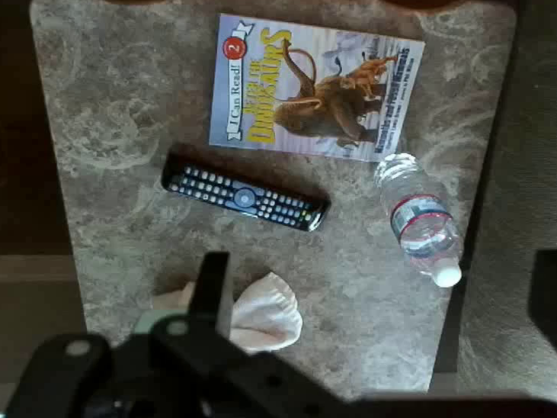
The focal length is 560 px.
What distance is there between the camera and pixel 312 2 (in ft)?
1.955

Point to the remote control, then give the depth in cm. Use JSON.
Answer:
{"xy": [245, 195], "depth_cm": 67.9}

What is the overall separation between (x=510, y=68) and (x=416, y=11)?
13.2 centimetres

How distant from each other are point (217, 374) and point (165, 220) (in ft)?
2.132

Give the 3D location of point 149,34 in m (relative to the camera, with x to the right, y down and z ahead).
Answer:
(-0.140, -0.190, 0.605)

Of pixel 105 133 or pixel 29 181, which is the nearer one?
pixel 105 133

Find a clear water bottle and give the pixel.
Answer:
[421, 220]

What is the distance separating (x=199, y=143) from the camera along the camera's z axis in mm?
675

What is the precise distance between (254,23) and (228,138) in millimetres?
139

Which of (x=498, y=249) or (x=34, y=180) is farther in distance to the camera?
(x=34, y=180)

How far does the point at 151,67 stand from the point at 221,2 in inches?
4.21

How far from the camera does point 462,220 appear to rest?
2.445 feet

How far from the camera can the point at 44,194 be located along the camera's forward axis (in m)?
1.327

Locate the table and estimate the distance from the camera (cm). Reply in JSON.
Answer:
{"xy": [116, 239], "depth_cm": 74.0}

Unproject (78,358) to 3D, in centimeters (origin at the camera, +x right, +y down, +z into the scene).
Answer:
(-3.7, 2.8, 10.4)

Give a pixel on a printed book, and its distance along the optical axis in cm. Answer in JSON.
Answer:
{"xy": [318, 88], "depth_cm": 64.1}

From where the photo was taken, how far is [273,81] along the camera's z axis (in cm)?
63.6

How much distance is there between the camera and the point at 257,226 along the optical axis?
74.2 cm

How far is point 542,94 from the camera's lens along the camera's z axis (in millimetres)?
587

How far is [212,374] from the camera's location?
9.4 cm

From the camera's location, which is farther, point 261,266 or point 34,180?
point 34,180
